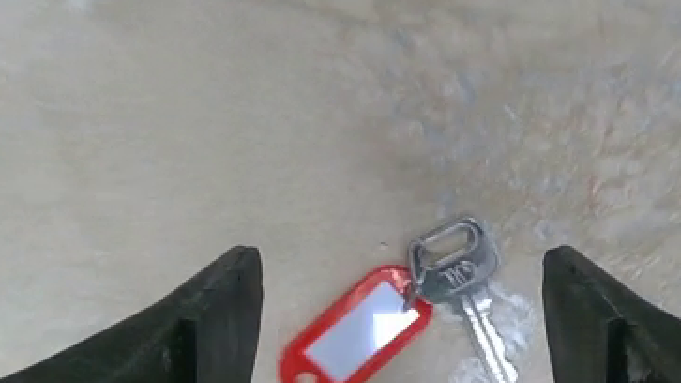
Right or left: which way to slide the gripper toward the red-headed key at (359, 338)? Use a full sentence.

Horizontally, the red-headed key at (359, 338) is offset from the gripper to the left.

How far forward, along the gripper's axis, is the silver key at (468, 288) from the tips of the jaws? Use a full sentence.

The fingertips would draw even with the silver key at (468, 288) after a forward move of 2.4 cm.

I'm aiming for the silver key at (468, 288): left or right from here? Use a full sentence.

Relative to the gripper, the silver key at (468, 288) is on the right.

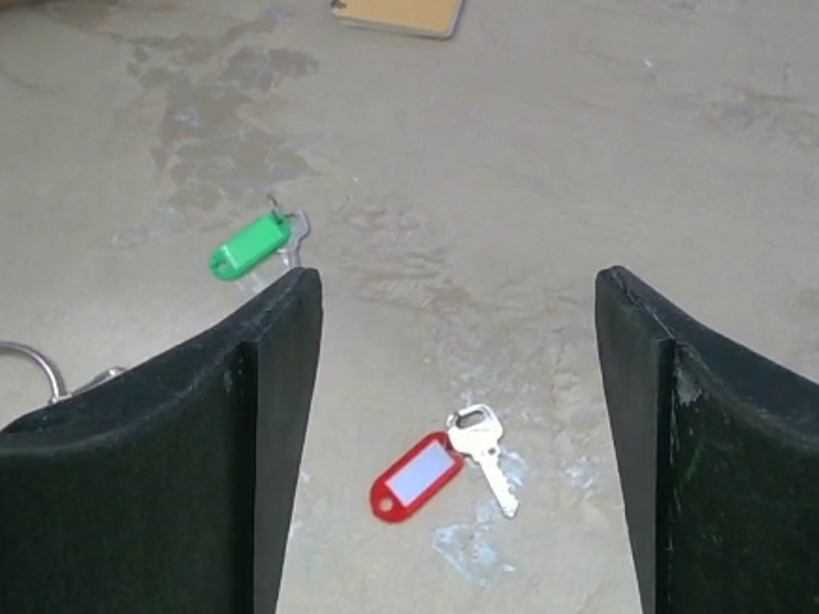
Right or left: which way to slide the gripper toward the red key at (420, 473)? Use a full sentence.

Horizontally, the red key at (420, 473) is offset from the gripper to the left.

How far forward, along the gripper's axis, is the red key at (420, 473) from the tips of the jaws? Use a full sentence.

The fingertips would draw even with the red key at (420, 473) after a forward move of 3.4 cm.

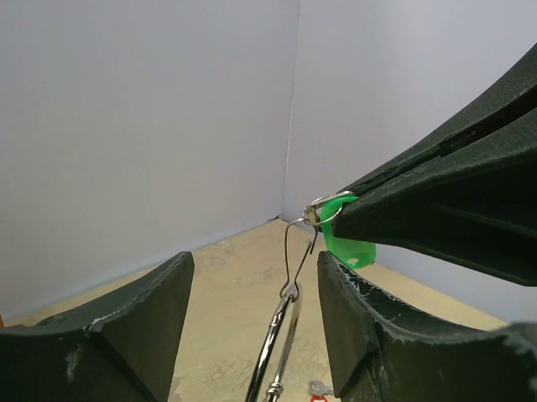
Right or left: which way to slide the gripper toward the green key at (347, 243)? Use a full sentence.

Horizontally, the green key at (347, 243) is offset from the gripper to the right.

